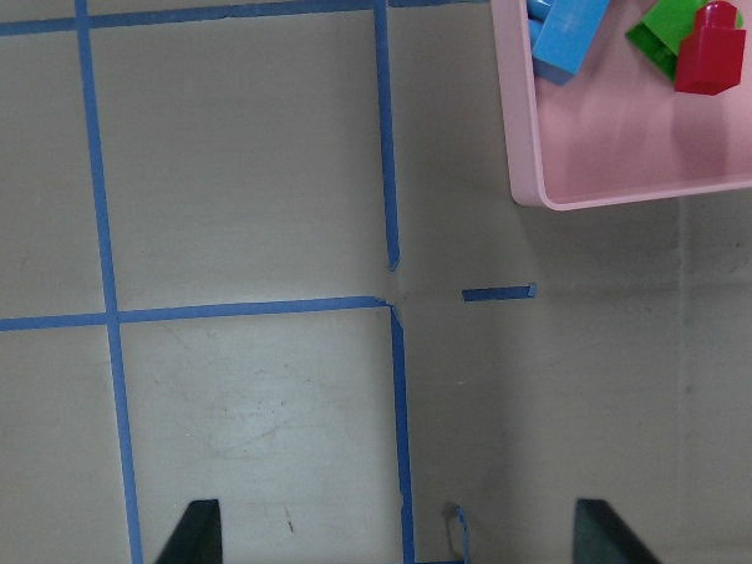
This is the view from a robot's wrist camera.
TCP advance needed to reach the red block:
26.4 centimeters
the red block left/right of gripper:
right
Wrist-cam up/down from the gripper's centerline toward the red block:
up
